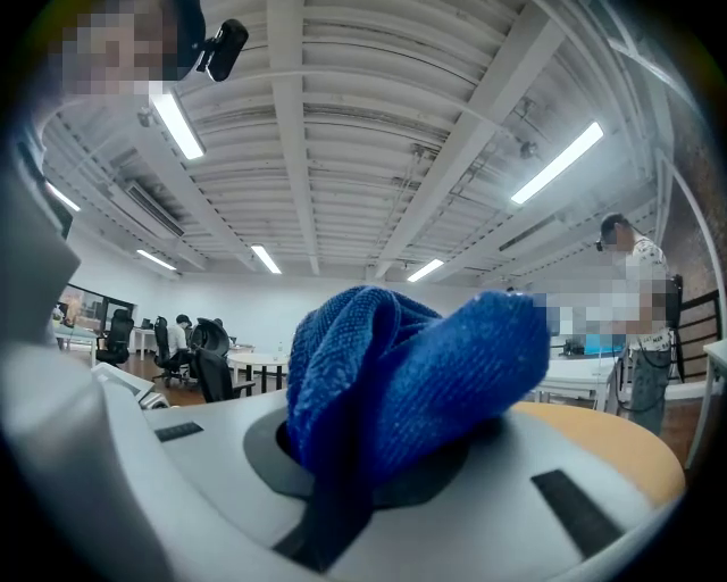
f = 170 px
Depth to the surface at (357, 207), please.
about 7.6 feet
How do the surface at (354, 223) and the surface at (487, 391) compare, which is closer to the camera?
the surface at (487, 391)
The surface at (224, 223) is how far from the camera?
about 7.9 feet
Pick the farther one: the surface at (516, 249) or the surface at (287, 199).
the surface at (516, 249)
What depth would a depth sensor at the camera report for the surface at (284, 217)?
about 8.2 feet
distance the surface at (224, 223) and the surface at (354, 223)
about 7.6 feet
